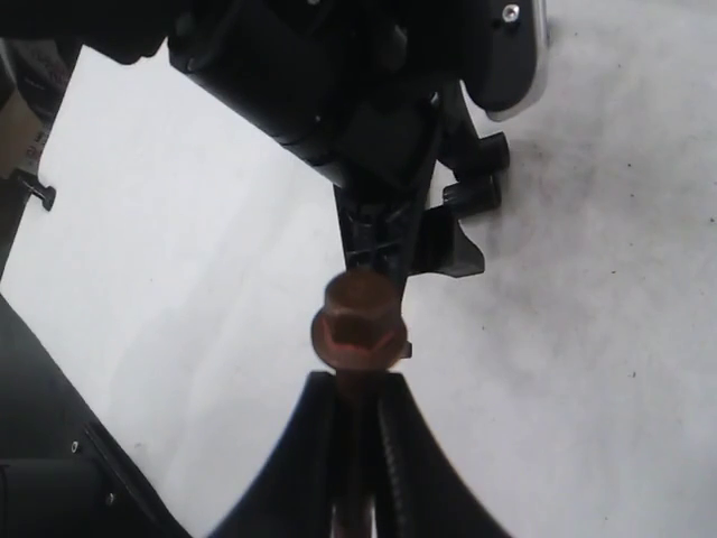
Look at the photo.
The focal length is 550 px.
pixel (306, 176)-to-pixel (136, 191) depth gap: 0.105 meters
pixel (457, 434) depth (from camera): 0.304 meters
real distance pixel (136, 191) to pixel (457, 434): 0.364 meters
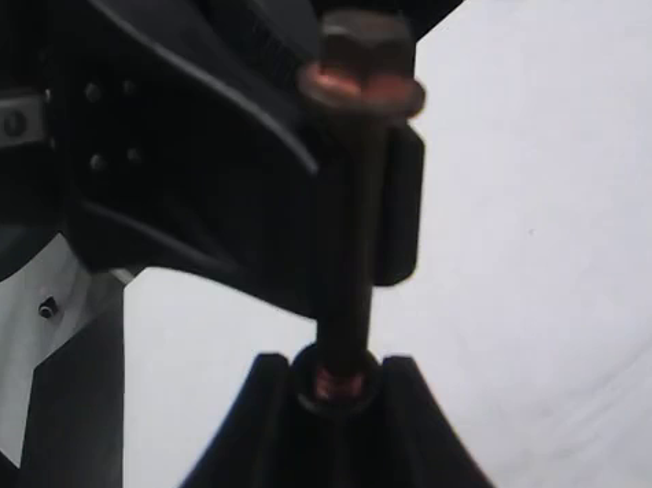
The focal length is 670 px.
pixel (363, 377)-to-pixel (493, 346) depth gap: 0.300 meters
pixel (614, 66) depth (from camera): 0.497 meters
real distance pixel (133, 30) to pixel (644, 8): 0.512 meters
